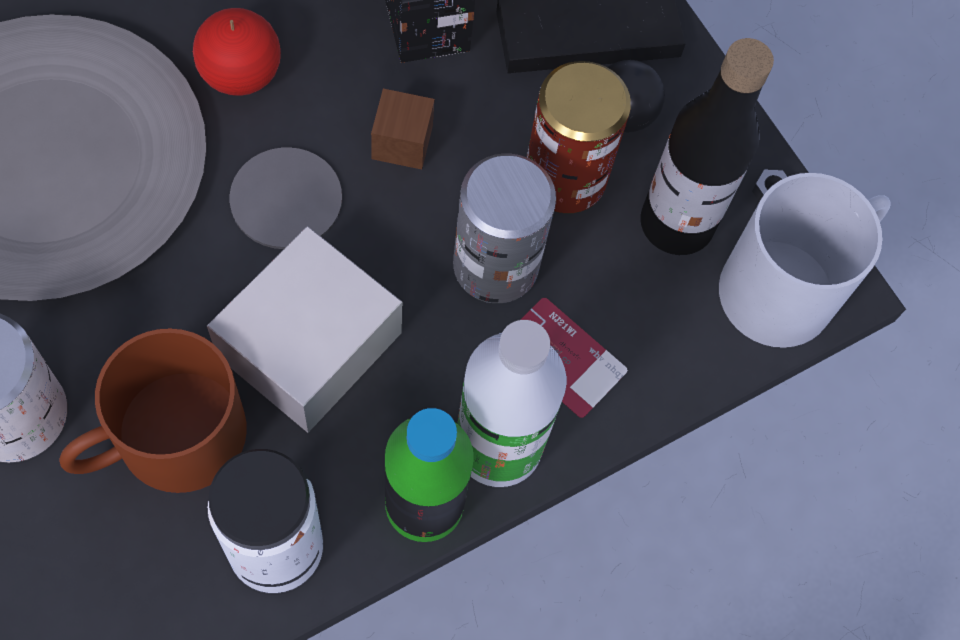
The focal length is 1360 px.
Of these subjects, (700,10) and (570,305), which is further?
(700,10)

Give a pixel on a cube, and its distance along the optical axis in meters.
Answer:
(402, 128), 1.043 meters

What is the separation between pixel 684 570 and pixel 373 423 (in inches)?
28.38

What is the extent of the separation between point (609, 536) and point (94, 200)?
804 mm

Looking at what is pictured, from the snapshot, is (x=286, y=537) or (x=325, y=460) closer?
(x=286, y=537)

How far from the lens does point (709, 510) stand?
1633mm

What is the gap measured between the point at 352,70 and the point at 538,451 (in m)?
0.370

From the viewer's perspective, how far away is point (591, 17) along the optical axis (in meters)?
1.117

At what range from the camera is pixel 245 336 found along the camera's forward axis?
94.9 cm

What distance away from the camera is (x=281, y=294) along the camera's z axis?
3.159 feet

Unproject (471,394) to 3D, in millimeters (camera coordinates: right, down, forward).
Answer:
(-5, 47, 855)

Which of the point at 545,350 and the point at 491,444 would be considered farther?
the point at 491,444

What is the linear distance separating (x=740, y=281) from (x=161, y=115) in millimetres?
465

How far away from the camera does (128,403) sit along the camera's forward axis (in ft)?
3.219

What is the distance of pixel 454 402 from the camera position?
1.005 metres

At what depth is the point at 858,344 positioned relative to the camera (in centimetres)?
172.8

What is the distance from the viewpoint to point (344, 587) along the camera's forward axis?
949 mm

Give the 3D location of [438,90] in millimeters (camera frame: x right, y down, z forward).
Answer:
(-34, -186, 1105)

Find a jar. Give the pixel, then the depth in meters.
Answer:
(266, 520), 0.822 meters
